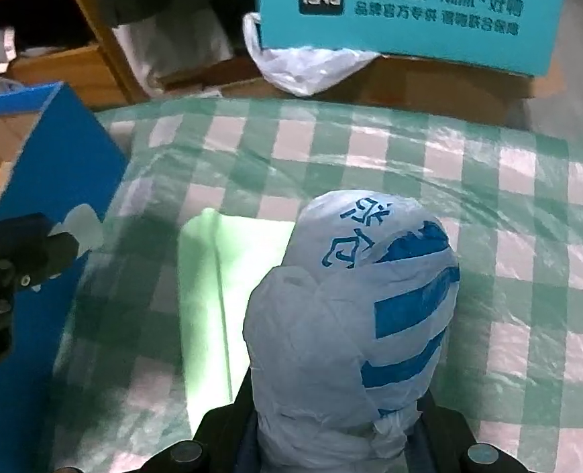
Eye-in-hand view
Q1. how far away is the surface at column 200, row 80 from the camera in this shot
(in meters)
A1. About 0.795 m.

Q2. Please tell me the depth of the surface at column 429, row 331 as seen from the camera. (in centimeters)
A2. About 7.9 cm.

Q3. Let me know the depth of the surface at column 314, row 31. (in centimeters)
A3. About 44.1 cm.

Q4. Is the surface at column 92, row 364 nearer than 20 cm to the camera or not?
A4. No.

